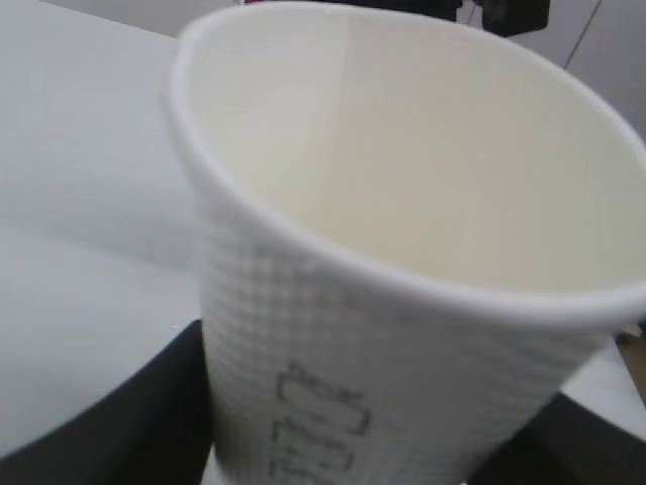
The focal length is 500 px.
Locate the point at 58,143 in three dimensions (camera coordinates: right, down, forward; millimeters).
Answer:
(-176, -55, 333)

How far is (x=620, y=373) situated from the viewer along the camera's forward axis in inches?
11.63

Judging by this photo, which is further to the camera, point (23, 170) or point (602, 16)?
point (602, 16)

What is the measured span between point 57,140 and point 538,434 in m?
0.349

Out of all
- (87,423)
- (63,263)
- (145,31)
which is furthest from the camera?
(145,31)

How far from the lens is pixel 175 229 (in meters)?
0.299

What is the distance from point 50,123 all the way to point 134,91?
86 mm

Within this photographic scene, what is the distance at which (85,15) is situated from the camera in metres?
0.514

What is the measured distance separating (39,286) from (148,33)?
36.4 cm

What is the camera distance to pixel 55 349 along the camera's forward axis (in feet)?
0.706

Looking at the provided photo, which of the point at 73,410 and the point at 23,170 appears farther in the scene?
the point at 23,170

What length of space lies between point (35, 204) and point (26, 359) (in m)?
0.107

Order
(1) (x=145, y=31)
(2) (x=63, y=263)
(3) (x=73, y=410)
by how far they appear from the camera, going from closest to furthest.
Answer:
(3) (x=73, y=410)
(2) (x=63, y=263)
(1) (x=145, y=31)

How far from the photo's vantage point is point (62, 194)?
29.6 centimetres

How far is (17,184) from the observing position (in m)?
0.289

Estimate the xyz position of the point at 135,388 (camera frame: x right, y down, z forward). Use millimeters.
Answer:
(-29, 25, 78)

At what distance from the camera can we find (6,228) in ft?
0.852

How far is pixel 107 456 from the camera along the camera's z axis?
0.209ft

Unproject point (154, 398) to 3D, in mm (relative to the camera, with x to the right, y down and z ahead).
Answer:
(-26, 26, 76)

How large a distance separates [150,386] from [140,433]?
0.011 m

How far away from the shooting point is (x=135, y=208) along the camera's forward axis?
1.000 feet

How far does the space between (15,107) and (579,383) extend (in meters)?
0.403

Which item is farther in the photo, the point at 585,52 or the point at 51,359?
the point at 585,52
